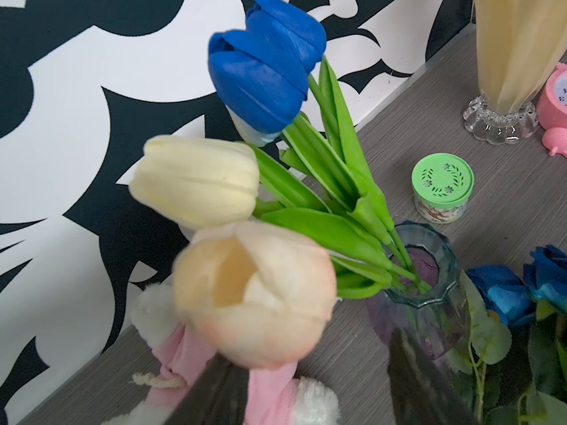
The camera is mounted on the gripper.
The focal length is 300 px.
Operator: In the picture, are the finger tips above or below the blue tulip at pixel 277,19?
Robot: below
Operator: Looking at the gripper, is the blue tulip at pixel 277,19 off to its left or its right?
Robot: left
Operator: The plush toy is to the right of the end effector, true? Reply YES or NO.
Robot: NO
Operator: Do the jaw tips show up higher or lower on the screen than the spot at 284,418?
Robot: higher
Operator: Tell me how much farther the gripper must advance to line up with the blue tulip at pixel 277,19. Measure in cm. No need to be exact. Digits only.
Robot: 9
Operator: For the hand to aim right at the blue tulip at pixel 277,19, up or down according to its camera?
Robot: up
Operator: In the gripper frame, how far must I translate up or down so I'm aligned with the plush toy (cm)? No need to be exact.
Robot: 21 down
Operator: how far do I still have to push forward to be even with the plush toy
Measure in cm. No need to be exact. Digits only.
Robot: 9
